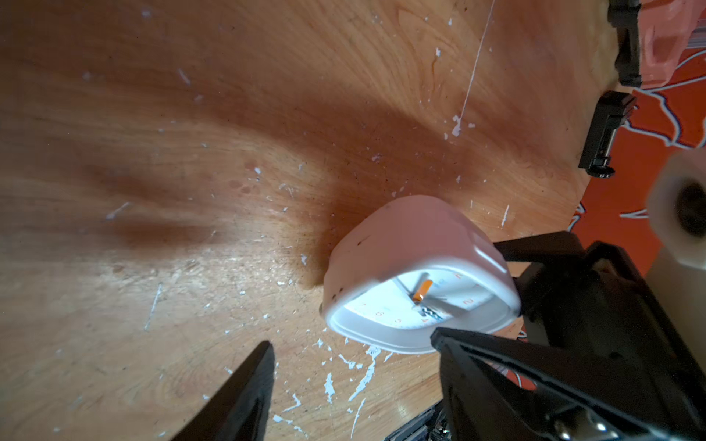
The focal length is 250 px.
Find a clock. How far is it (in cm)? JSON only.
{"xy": [393, 268], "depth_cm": 11.8}
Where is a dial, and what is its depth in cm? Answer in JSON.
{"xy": [423, 297], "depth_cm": 17.3}
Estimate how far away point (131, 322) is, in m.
0.104
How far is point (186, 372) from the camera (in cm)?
12.6
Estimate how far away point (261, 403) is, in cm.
8.5
